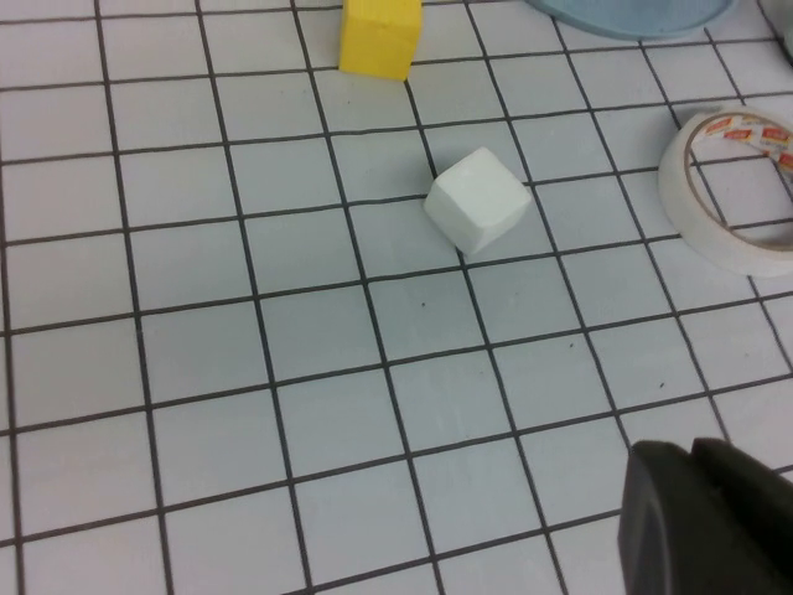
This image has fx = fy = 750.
width of the white cube? Reply in plain English.
Answer:
For the white cube, the width is 4.4cm.
